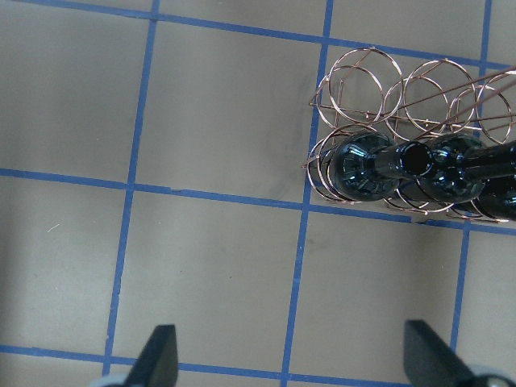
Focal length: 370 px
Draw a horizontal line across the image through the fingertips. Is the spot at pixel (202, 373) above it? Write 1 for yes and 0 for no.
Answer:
0
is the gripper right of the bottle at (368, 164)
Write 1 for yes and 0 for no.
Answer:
0
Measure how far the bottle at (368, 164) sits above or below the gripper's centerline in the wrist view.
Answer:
6.8 cm up
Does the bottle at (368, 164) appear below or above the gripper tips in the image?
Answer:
above
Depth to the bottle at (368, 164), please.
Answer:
~34.6 cm
